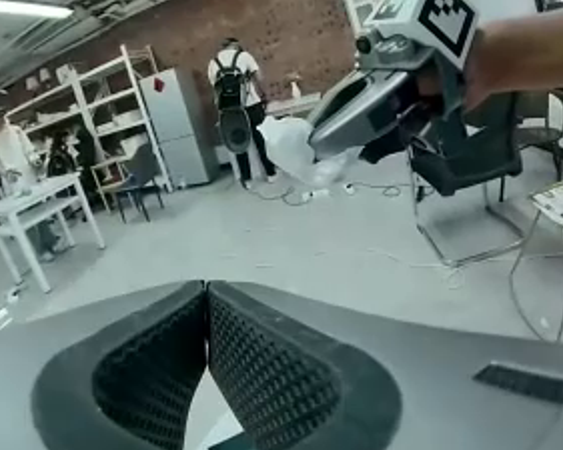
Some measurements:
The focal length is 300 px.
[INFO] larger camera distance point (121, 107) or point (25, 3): point (121, 107)
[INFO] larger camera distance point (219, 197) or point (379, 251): point (219, 197)
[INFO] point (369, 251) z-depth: 2.21 m
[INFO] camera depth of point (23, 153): 2.33 m
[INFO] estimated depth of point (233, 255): 2.49 m
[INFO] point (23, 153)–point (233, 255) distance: 2.41 m
